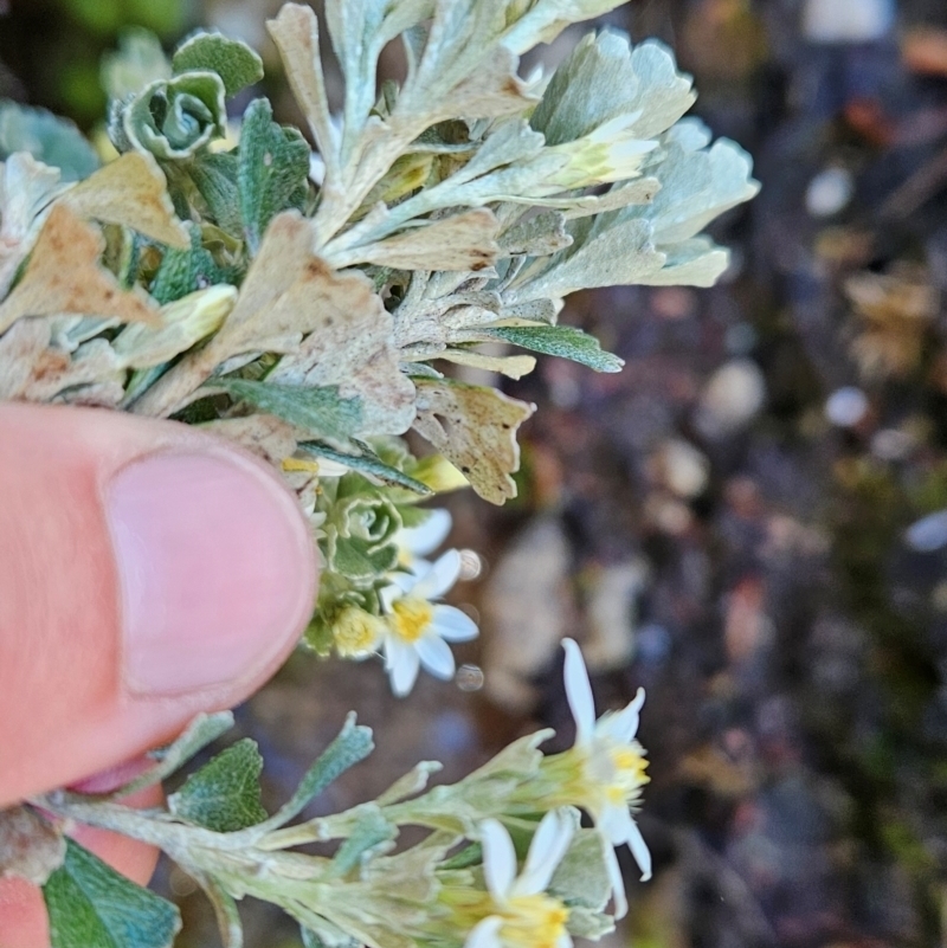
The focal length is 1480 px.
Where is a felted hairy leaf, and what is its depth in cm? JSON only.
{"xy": [298, 314], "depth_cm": 8.6}
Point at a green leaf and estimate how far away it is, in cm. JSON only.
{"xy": [269, 169], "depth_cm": 9.0}
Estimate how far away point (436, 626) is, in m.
0.124
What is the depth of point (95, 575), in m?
0.095
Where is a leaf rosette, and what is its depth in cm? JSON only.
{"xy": [175, 115], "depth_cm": 8.9}
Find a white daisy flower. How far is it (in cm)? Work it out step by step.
Position in the image: (606, 769)
Edge pixels: (571, 639), (625, 911)
Span in pixels = √((625 − 571)² + (911 − 639)²) = 277 px
Actual span ≈ 1.9 cm
Depth = focal length × actual span ÷ span in pixels = 1480 × 1.9 ÷ 277 = 10.2 cm
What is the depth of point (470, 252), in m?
0.087
